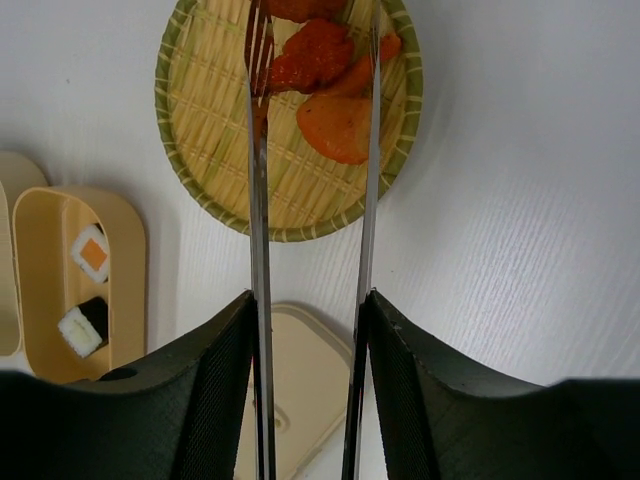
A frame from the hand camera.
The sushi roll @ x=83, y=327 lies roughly 27.9 centimeters from the fingertips.
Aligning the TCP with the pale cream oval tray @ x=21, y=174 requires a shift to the left.
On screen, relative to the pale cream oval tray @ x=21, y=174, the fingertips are lower.
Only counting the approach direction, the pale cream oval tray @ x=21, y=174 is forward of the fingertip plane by 17.2 centimeters.
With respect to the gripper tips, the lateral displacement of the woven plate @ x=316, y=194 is 0.2 centimeters right.
